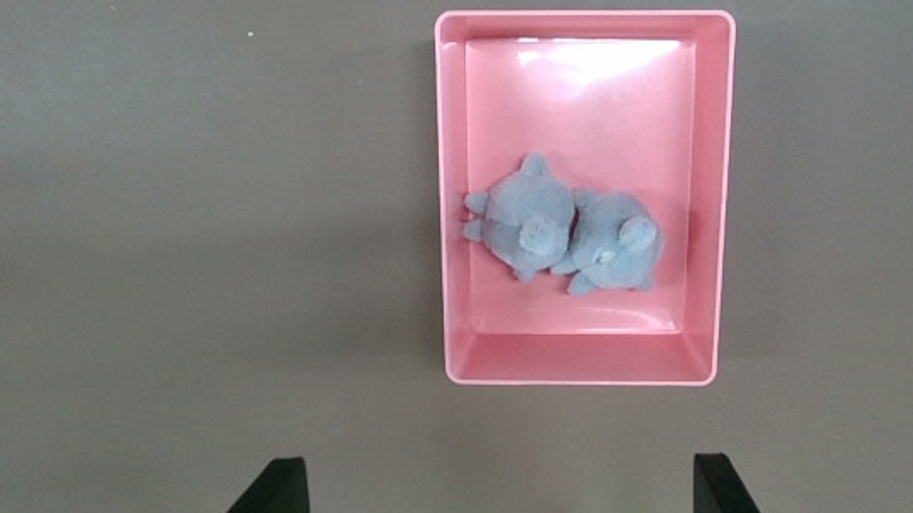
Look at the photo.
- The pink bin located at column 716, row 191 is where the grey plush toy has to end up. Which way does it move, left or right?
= right
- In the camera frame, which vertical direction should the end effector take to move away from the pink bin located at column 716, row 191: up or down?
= down
